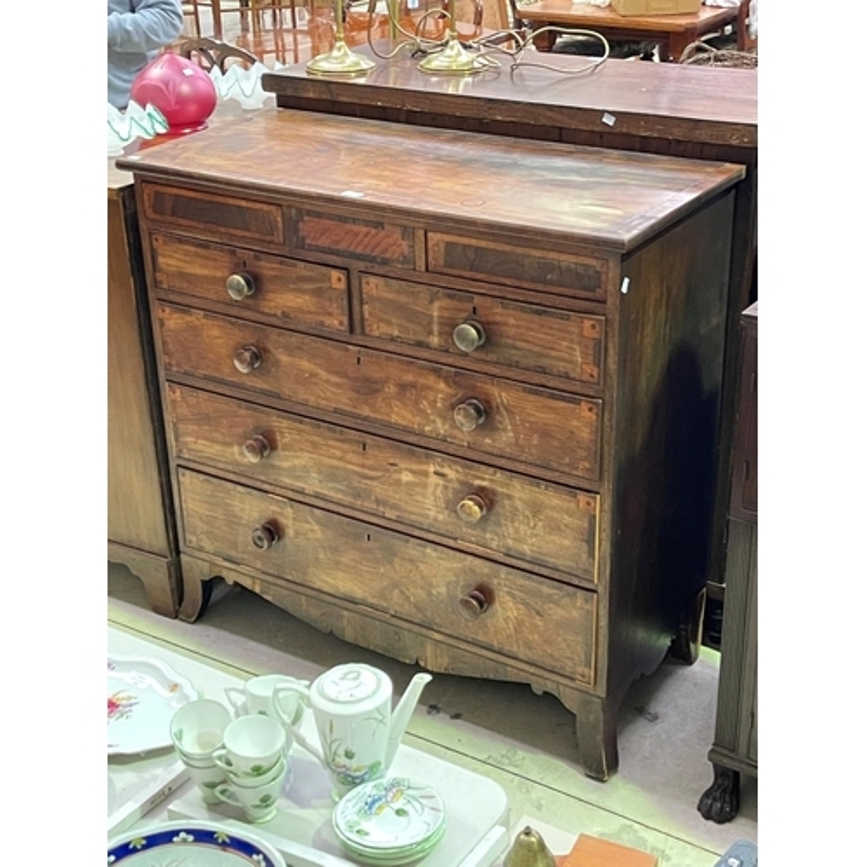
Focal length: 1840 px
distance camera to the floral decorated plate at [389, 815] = 8 feet.
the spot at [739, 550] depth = 9 feet.
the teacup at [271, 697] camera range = 8 feet.
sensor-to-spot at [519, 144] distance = 10 feet.
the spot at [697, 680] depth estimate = 10 feet.
